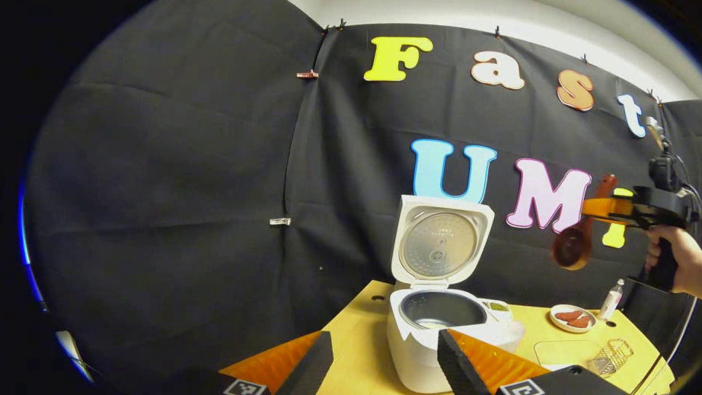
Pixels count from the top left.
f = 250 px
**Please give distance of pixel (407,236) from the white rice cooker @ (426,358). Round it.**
Around 31cm, point to point.

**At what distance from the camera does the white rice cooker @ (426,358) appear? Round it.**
29cm or so.

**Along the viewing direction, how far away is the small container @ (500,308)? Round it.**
I'd say 65cm.

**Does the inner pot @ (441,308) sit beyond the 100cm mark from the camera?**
no

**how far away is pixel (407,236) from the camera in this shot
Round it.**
Its depth is about 54cm.

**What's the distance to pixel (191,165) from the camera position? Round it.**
Close to 62cm.

